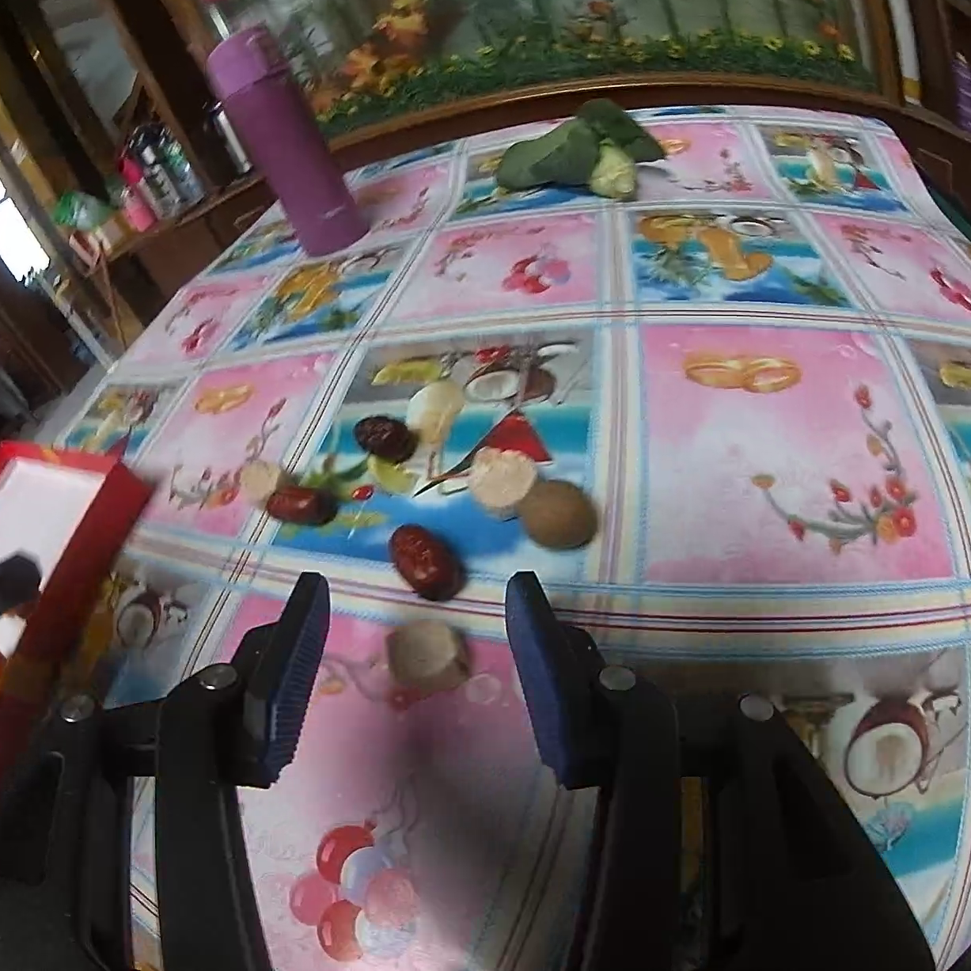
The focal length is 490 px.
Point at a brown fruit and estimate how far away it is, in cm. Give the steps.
Pixel: (422, 558)
Endpoints: (396, 529), (453, 595)
Apparent span = √((453 - 396)² + (595 - 529)²) = 87 px
True span ≈ 2.9 cm
Distance from the camera = focal length · true span / apparent span = 490 · 2.9 / 87 = 16.3 cm
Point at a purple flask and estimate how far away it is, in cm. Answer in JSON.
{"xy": [246, 69], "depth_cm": 26.9}
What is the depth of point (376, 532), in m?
0.18
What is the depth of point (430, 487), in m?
0.19
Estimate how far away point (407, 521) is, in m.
0.18
